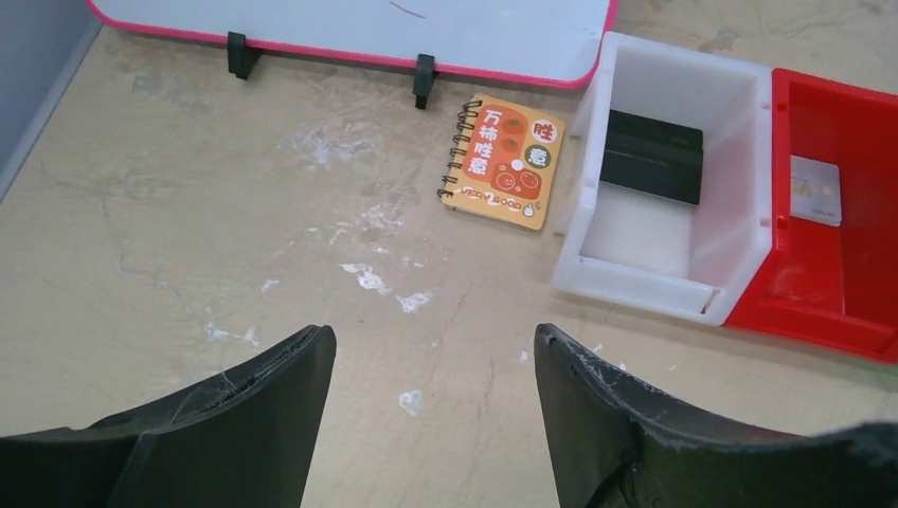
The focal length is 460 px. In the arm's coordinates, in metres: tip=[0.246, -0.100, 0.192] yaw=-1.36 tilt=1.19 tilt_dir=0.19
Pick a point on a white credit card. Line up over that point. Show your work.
White credit card: at (814, 187)
Going straight down, the gripper lands at: (429, 386)
Gap right in the image ≈ 0.312 m
Gap up in the image ≈ 0.157 m
Image right, in the arm's axes = (cos(yaw), sin(yaw)) = (cos(-1.36), sin(-1.36)) = (0.209, -0.978)
Image up, in the arm's axes = (-sin(yaw), cos(yaw)) = (0.978, 0.209)
Move = gap right * image right + gap up * image up = 0.312 * (0.209, -0.978) + 0.157 * (0.978, 0.209) = (0.219, -0.272) m
Target = tip + move = (0.246, -0.100) + (0.219, -0.272) = (0.465, -0.372) m
Distance to move = sqrt(0.219^2 + (-0.272)^2) = 0.349 m
Lined up to begin with (within 0.02 m)? 0.349 >= 0.02, so no
